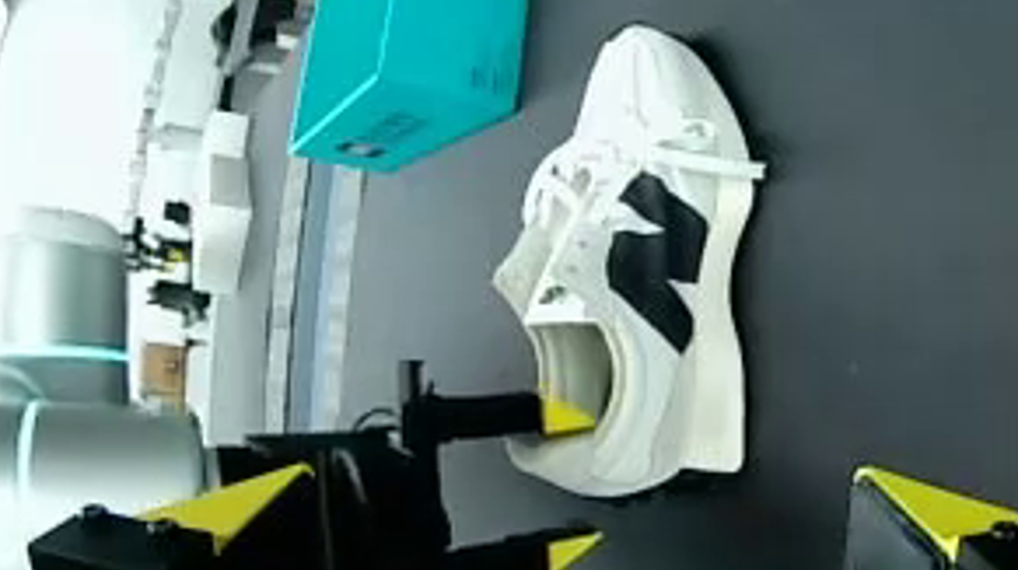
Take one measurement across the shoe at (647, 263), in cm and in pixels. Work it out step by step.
True size ≈ 12.5 cm
Edges: (510, 255), (730, 269)
Size in pixels = sqrt((730 - 510)^2 + (269 - 255)^2) = 220 px
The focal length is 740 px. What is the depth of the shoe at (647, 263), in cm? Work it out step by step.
Depth = focal length * true size / size in pixels = 740 * 12.5 / 220 = 42.0 cm
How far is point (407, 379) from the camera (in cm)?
34.9
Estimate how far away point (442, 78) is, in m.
0.641
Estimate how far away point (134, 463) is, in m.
0.232
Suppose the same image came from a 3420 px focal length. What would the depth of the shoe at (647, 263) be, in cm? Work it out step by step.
Depth = focal length * true size / size in pixels = 3420 * 12.5 / 220 = 194.3 cm
